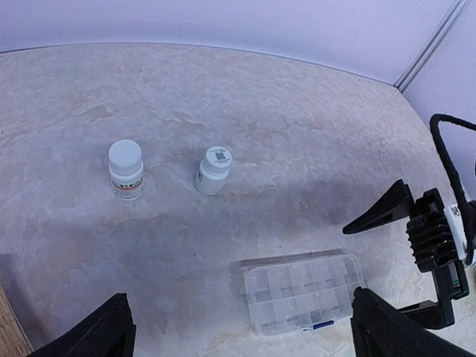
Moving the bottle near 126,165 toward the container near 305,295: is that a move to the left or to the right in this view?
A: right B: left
A

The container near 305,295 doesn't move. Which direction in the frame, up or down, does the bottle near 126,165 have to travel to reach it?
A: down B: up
A

